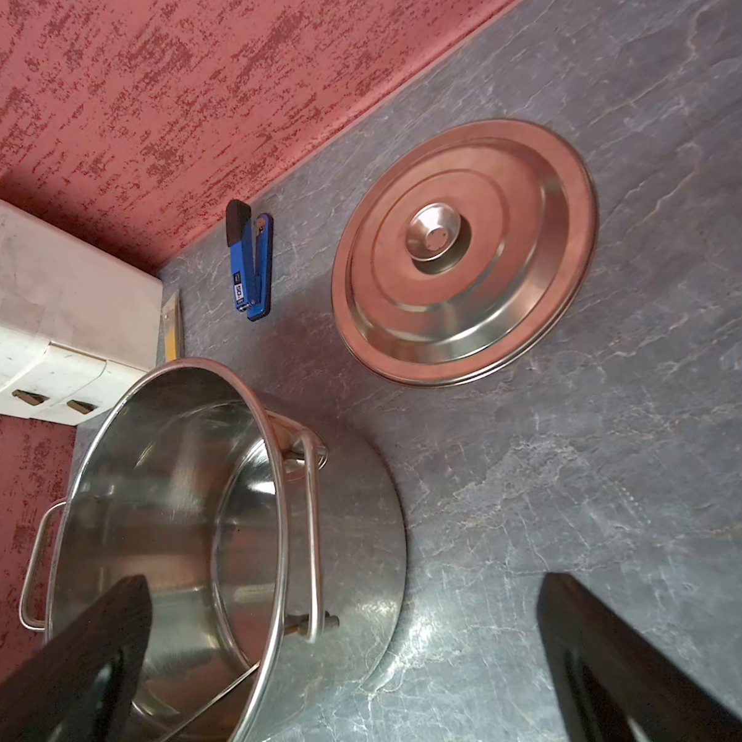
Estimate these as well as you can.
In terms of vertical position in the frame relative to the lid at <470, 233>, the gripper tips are further down.
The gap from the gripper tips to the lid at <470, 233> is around 35.1 cm.
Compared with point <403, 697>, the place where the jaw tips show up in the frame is higher.
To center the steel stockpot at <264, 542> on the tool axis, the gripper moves 7.9 cm left and 26.5 cm down.
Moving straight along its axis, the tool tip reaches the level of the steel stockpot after 25.0 cm.
